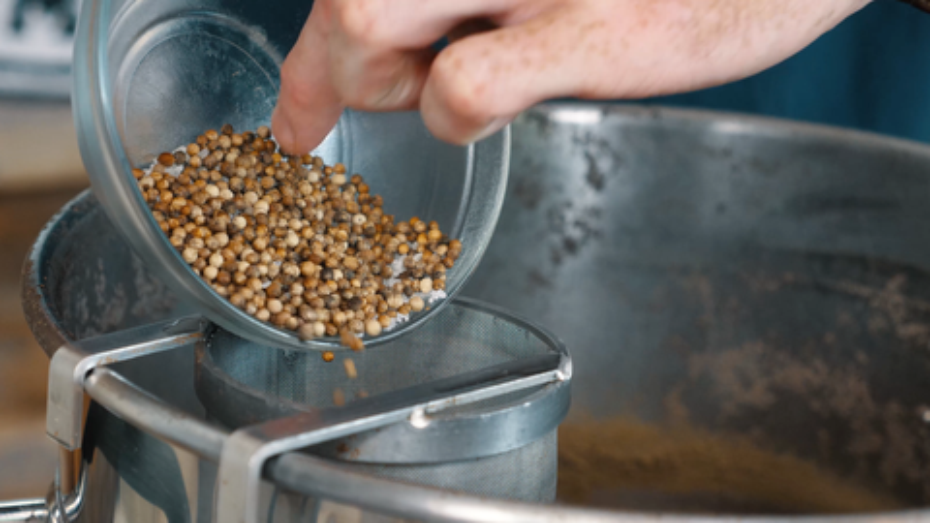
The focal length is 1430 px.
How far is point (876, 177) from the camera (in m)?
0.470
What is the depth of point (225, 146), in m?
0.370
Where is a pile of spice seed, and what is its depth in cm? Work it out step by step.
Pixel: (293, 237)
Endpoints: (134, 171), (436, 299)
Size in the image = √((436 − 134)² + (299 − 171)²) = 328 px
True size ≈ 8.5 cm
Distance = focal length × true size / size in the image = 1430 × 8.5 / 328 = 37.1 cm
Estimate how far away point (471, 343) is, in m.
0.390
